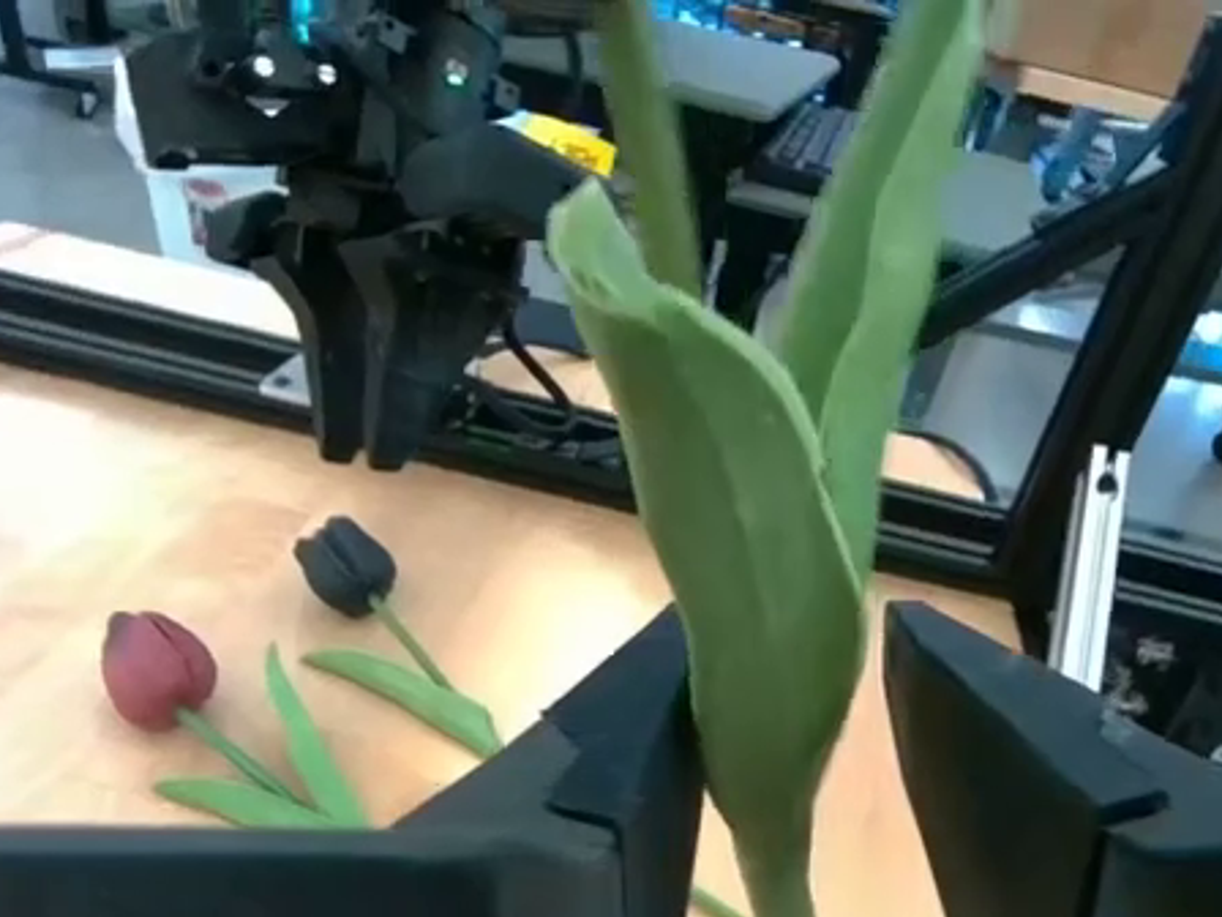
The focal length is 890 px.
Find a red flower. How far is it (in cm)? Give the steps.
Pixel: (159, 667)
Edges: (159, 615), (159, 730)
Apparent span = 730 - 615 = 115 px
Actual span ≈ 4.4 cm
Depth = focal length * actual span / apparent span = 890 * 4.4 / 115 = 34.1 cm
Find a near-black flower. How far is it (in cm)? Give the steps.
Pixel: (347, 563)
Edges: (315, 536), (375, 596)
Apparent span = sqrt((375 - 315)^2 + (596 - 536)^2) = 85 px
Actual span ≈ 3.9 cm
Depth = focal length * actual span / apparent span = 890 * 3.9 / 85 = 40.8 cm
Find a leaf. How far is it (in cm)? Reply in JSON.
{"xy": [328, 787], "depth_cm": 33.2}
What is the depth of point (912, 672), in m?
0.092
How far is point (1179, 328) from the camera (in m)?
0.404
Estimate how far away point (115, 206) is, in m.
3.087
